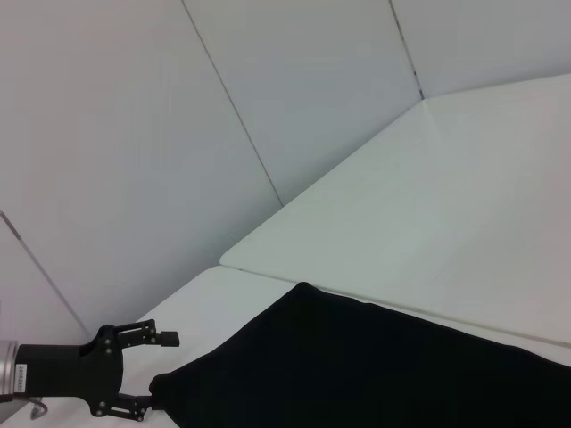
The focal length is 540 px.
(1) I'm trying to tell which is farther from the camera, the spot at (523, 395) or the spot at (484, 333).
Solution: The spot at (484, 333).
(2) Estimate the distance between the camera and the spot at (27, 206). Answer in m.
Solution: Approx. 0.770 m.
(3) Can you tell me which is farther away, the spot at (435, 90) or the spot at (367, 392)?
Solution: The spot at (435, 90).
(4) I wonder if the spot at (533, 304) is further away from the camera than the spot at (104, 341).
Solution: Nope.
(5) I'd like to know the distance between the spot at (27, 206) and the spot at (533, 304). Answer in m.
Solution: Approx. 0.661 m.
